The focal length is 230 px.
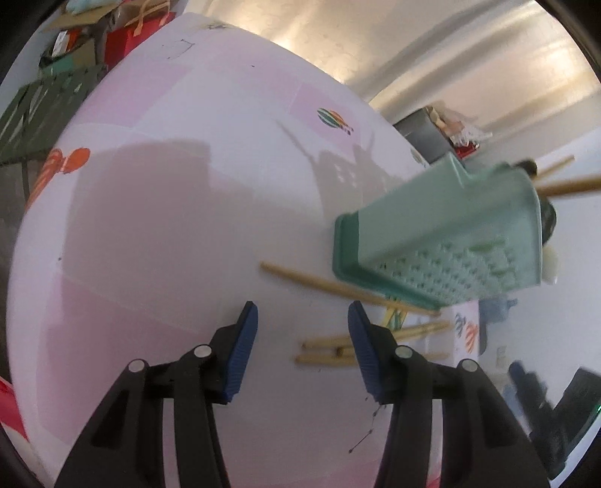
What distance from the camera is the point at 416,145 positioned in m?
1.16

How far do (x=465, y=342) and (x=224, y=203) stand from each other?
0.45 meters

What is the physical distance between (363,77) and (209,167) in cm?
135.5

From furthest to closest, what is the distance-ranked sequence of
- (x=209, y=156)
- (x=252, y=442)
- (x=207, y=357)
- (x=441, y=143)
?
1. (x=441, y=143)
2. (x=209, y=156)
3. (x=252, y=442)
4. (x=207, y=357)

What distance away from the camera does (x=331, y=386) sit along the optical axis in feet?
0.50

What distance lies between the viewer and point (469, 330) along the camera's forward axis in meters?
0.35

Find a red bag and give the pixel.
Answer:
[132, 38]

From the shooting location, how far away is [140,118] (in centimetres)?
11.5

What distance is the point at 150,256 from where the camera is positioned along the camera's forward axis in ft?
0.35

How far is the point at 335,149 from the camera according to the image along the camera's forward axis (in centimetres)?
22.6

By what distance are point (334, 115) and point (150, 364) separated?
30.1 centimetres

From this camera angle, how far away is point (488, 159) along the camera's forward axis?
1.18 m

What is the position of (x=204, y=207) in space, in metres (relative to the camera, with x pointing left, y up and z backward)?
(0.059, 0.028, -0.133)

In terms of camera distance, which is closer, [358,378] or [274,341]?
[274,341]

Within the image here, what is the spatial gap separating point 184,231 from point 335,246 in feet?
0.37

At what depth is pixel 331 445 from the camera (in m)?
0.14

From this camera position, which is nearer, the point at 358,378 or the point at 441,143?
the point at 358,378

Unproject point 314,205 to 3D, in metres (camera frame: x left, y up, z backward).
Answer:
(-0.011, 0.038, -0.186)
